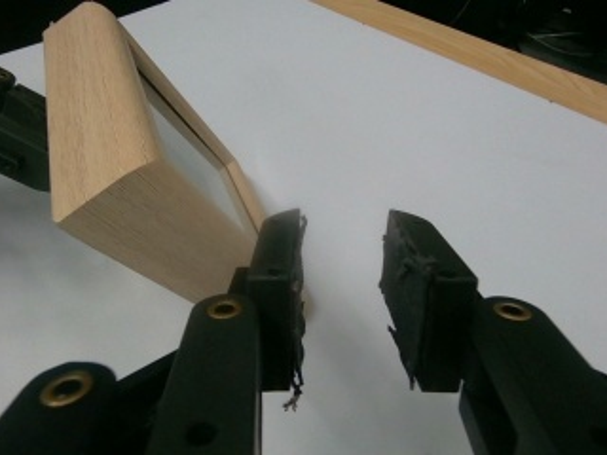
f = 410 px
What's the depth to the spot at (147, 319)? 20.7cm
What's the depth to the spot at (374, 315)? 20.4cm
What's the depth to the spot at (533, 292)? 21.0cm
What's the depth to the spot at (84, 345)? 19.8cm
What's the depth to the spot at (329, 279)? 21.9cm
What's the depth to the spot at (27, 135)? 18.3cm
